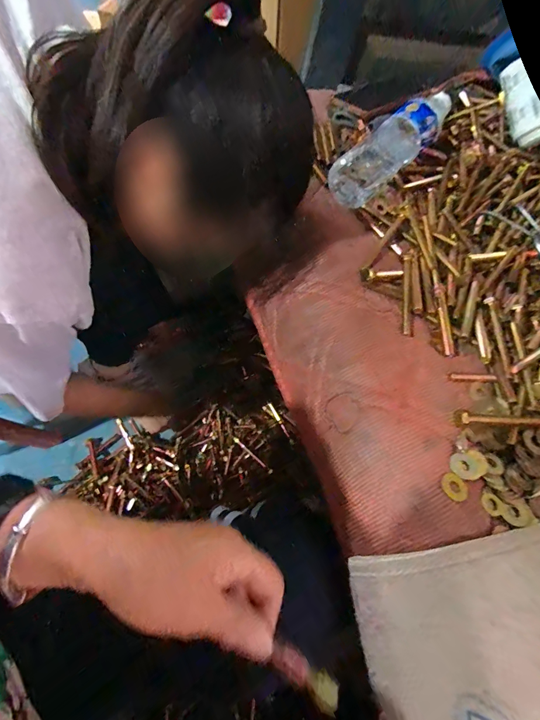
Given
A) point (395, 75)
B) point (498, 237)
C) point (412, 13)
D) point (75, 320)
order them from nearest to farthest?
point (75, 320), point (498, 237), point (412, 13), point (395, 75)

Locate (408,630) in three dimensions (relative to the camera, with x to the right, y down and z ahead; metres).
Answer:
(0.106, 0.208, 0.272)

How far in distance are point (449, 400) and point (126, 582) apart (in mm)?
319

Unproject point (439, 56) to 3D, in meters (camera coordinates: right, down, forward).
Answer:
(0.323, -0.577, 0.674)

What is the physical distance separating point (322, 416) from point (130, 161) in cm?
29.6

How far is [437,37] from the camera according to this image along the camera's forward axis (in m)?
0.651

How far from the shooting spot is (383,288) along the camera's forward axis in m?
0.413

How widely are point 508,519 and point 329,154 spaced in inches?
19.11

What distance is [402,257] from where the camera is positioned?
1.357 feet

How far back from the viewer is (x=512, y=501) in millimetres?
320

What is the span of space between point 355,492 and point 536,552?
5.90 inches

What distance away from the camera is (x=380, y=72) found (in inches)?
27.15

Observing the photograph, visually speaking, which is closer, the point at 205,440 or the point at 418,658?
the point at 418,658

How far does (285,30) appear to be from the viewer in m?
0.613

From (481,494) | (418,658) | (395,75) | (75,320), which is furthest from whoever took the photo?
(395,75)

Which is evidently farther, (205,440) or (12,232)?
(205,440)

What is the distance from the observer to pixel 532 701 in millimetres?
245

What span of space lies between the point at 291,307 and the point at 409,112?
29.4 centimetres

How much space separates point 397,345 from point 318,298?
10.3 centimetres

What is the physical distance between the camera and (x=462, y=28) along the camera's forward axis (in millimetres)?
639

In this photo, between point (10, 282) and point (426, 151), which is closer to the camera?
point (10, 282)

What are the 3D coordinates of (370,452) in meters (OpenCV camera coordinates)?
(0.095, 0.088, 0.337)

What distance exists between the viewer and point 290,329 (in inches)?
17.09
